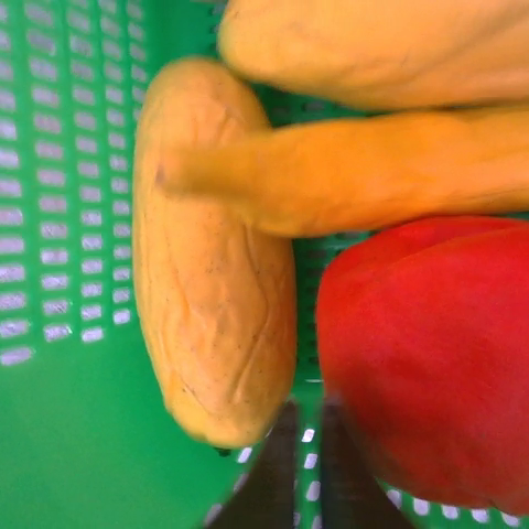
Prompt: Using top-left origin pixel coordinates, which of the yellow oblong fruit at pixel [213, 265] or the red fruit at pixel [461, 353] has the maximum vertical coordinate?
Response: The red fruit.

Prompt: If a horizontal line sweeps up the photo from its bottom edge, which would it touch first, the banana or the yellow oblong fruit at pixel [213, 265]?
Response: The yellow oblong fruit.

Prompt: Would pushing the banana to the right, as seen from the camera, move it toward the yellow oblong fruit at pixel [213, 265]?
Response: No.

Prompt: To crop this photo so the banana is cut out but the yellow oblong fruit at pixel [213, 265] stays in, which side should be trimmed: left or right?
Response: Right.

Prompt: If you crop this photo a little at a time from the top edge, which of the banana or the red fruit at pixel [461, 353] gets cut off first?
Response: The banana.

